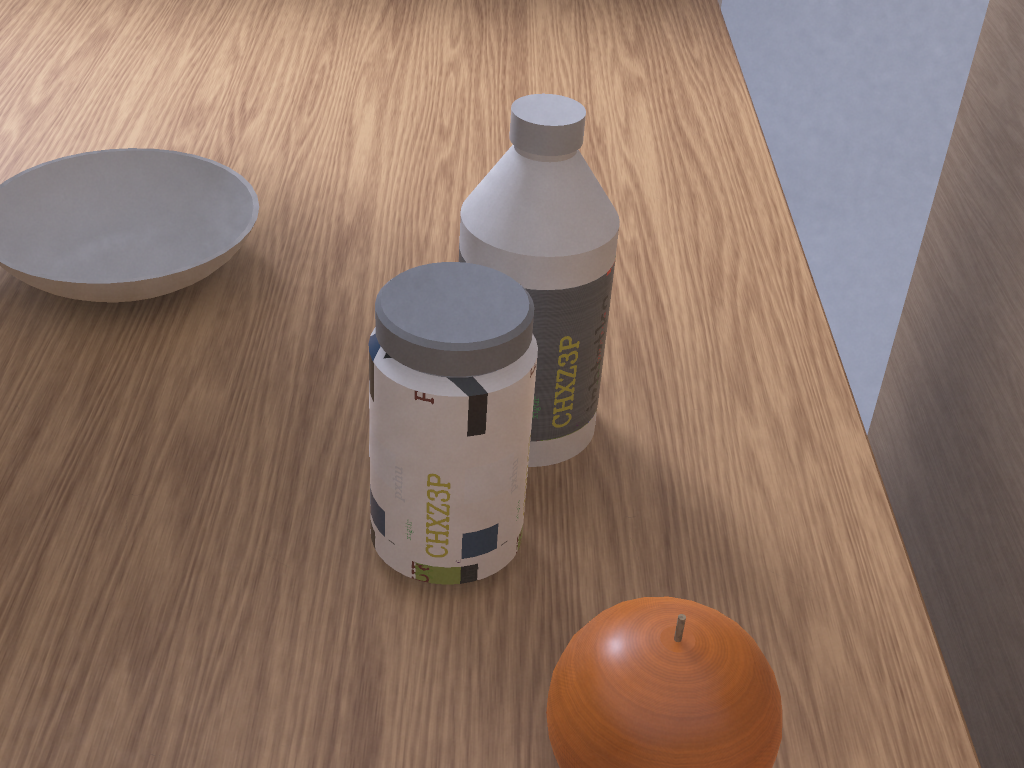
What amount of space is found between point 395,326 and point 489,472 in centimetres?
6.9

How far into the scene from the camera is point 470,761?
0.458 meters

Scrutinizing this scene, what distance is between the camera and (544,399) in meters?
0.566

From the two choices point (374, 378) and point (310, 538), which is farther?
point (310, 538)

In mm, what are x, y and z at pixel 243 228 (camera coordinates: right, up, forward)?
(-144, 83, 698)

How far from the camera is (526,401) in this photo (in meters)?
0.485

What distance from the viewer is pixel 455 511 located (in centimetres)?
49.5

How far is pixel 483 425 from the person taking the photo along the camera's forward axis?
0.473 meters

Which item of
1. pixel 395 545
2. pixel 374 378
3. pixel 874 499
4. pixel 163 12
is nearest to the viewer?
pixel 374 378

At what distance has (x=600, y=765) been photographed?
405mm

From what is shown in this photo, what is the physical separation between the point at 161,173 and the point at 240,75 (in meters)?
0.194

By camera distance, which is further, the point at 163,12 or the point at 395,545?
the point at 163,12

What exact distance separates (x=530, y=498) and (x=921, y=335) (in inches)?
31.10

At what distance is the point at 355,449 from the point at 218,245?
18.1cm

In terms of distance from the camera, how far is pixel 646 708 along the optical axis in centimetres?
39.9

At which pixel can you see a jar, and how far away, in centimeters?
[450,420], 46.9 centimeters

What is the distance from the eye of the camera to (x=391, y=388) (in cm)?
47.1

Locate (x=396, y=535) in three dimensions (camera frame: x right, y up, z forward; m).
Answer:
(-0.045, -0.059, 0.511)
